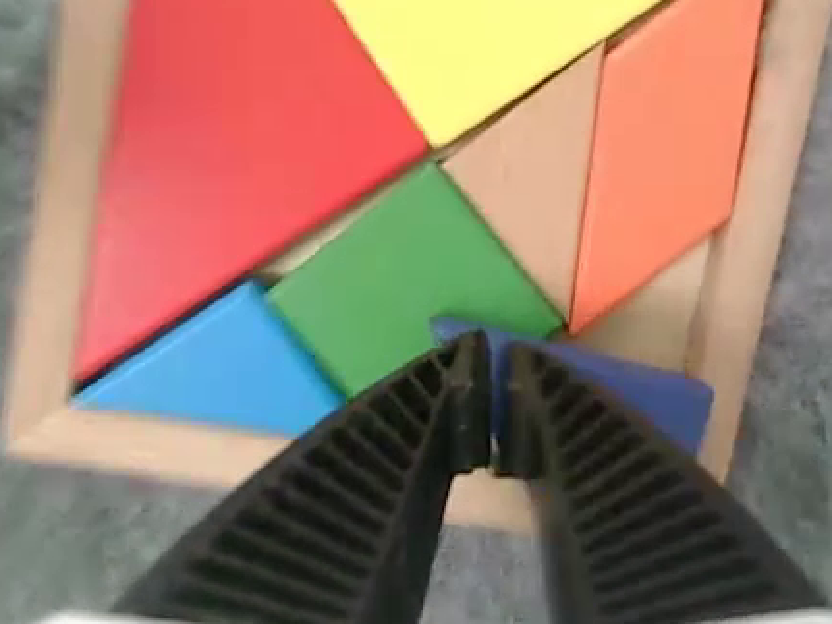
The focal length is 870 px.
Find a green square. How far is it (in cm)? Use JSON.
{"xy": [419, 267], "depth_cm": 14.7}
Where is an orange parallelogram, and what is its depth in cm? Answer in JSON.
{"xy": [670, 136], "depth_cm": 15.0}
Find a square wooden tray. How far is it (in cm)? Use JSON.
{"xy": [796, 51], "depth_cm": 15.3}
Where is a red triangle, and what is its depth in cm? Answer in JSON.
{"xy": [232, 87], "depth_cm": 14.4}
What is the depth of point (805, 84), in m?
0.154
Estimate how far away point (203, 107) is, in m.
0.144
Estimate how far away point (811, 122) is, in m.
0.163
